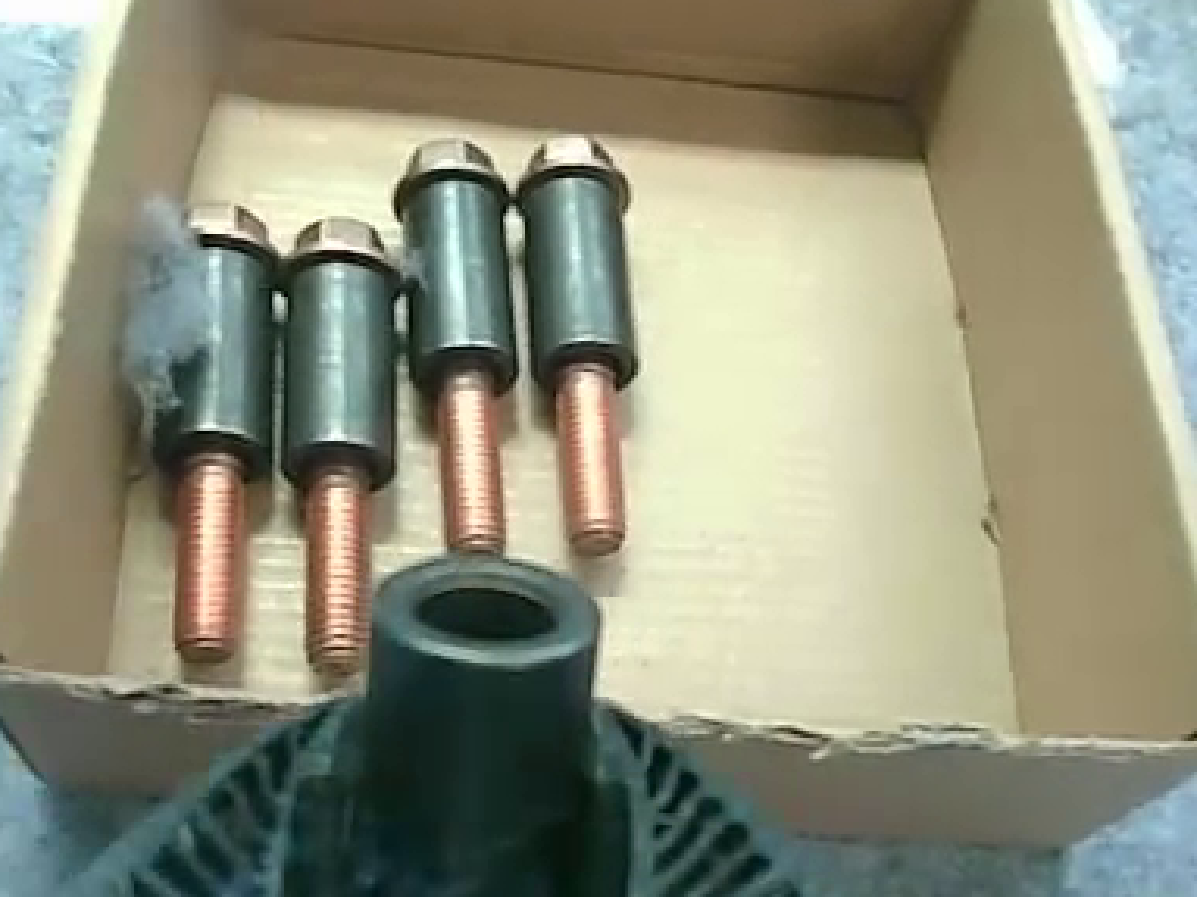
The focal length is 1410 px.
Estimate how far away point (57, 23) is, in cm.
26.6
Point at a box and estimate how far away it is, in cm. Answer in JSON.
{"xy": [1073, 254], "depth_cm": 21.5}
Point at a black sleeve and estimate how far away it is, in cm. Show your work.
Pixel: (482, 695)
Opposite edges: (345, 789), (595, 792)
Apparent size = √((595 − 345)² + (792 − 789)²) = 250 px
Physical size ≈ 2.0 cm
Depth = focal length × physical size / apparent size = 1410 × 2.0 / 250 = 11.3 cm
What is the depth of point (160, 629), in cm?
20.5
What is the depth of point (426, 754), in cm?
10.5
